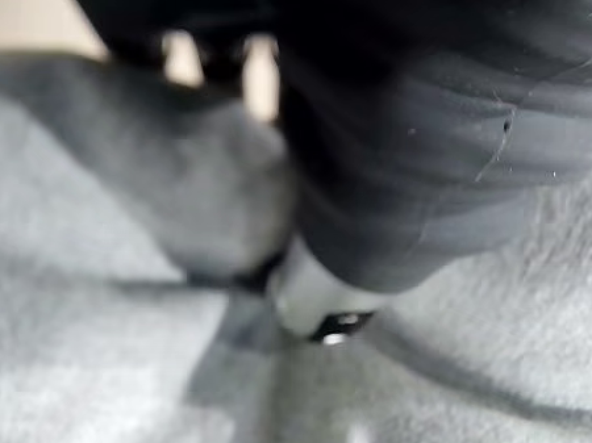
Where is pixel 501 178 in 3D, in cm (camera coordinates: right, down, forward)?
(3.3, -0.7, 6.8)

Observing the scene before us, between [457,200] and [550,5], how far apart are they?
0.030 meters

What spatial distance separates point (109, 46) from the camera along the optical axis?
0.314 feet

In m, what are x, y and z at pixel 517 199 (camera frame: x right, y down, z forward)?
(0.038, -0.004, 0.073)

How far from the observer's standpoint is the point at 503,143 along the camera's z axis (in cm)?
6.4

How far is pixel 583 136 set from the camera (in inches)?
2.60

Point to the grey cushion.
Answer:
(9,387)

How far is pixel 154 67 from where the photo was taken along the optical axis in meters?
0.104

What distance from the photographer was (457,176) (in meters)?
0.067

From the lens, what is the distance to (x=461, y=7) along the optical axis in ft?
0.173

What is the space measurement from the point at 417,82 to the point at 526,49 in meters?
0.013

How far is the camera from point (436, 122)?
6.3 cm

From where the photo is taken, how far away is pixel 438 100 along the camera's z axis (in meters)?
0.061

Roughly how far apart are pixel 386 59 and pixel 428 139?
14 mm
